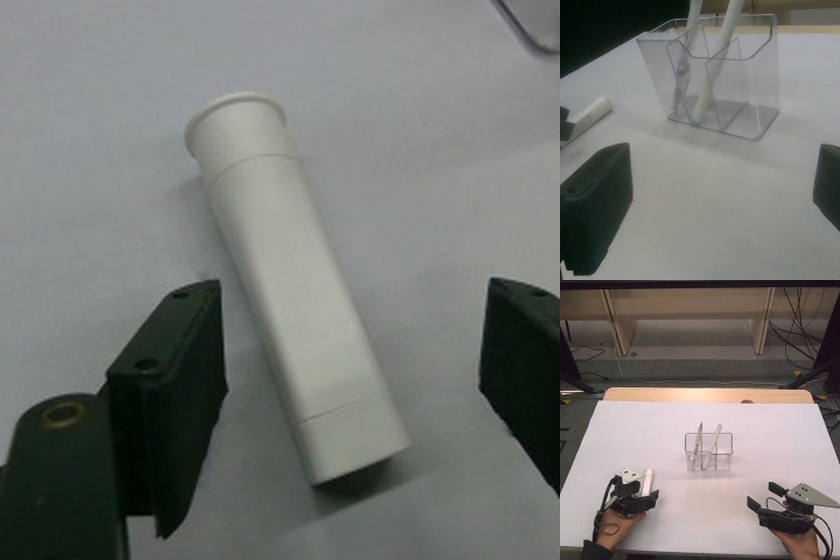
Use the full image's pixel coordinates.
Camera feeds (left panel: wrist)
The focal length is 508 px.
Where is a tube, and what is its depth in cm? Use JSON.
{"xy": [294, 290], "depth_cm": 10.7}
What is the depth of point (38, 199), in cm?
13.5
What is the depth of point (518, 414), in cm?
8.5
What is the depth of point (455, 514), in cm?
11.0
